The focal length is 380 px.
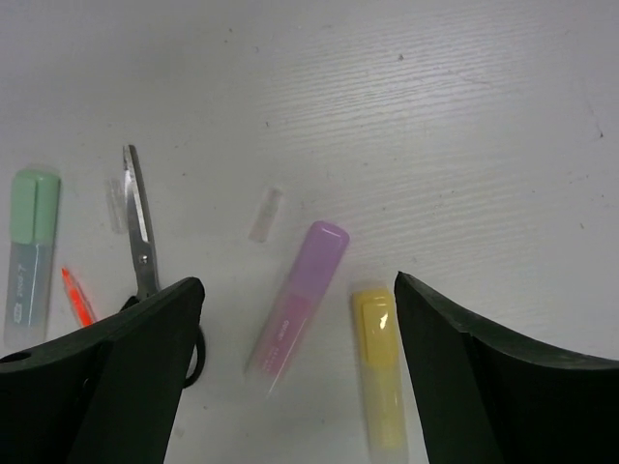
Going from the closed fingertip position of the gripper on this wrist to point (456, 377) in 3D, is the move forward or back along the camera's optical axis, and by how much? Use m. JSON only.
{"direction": "back", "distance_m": 0.063}

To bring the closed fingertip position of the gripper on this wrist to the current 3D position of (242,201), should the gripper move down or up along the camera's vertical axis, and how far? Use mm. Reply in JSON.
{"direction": "up", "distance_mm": 40}

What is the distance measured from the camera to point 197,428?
0.256m

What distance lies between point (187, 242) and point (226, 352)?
0.076 metres

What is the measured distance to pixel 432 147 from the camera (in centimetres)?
22.5

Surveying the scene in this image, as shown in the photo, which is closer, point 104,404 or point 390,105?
point 104,404

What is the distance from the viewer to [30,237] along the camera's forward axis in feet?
0.763

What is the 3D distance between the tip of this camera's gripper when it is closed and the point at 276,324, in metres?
0.094

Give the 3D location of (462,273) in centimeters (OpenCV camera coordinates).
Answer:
(9.2, 2.4, 23.2)

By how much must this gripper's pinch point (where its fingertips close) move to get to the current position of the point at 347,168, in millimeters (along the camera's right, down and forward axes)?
(27, -59, 81)

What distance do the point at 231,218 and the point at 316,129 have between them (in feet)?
0.248

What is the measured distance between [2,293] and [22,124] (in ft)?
0.374

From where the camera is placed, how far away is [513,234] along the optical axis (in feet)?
0.747

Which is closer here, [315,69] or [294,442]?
[315,69]

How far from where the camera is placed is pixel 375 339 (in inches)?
8.87

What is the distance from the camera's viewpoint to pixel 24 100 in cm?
23.7

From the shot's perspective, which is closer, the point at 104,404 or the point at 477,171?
the point at 104,404

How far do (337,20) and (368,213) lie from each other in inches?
4.48

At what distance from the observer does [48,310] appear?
0.252 metres

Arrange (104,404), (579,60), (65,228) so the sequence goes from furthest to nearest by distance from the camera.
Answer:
(65,228), (579,60), (104,404)

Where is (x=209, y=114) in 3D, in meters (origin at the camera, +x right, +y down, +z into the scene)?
(-0.062, -0.073, 0.231)

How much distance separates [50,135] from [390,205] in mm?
217

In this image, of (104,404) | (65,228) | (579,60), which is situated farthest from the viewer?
(65,228)

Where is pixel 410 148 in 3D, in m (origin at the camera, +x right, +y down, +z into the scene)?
(0.059, -0.051, 0.226)

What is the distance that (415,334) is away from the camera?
0.396 feet

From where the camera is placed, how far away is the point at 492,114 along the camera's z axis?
0.221 meters

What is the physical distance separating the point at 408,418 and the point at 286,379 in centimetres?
8.1
